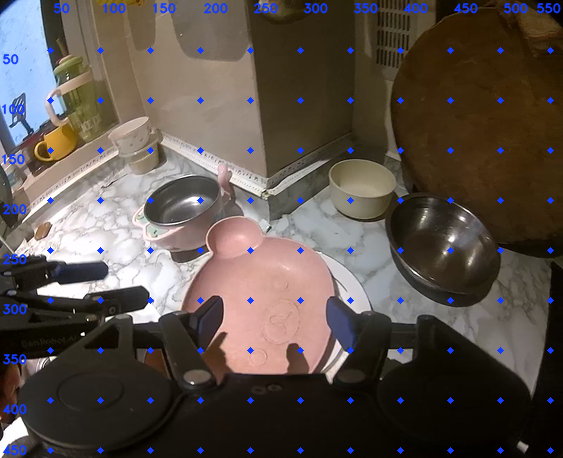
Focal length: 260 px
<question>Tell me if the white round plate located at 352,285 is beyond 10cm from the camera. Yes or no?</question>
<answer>yes</answer>
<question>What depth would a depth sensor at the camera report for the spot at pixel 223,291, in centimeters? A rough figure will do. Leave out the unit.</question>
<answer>30</answer>
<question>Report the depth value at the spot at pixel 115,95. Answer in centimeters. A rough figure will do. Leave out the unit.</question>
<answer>51</answer>
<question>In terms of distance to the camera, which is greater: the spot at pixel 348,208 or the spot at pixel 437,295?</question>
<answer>spot at pixel 348,208</answer>
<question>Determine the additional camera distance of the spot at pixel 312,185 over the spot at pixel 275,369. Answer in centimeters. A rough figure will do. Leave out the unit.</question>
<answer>21</answer>
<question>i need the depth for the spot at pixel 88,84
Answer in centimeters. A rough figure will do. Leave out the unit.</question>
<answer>45</answer>
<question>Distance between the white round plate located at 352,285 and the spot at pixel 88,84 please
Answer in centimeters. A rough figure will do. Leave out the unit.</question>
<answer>73</answer>
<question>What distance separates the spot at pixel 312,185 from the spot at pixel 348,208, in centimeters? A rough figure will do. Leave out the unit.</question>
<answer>8</answer>
